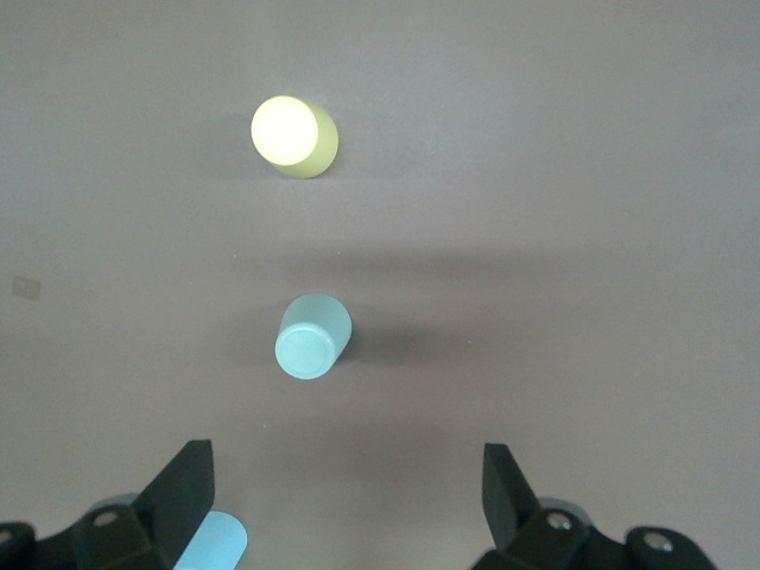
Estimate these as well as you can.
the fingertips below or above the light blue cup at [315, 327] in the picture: below
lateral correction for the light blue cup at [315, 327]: left
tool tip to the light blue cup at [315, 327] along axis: 26.0 cm
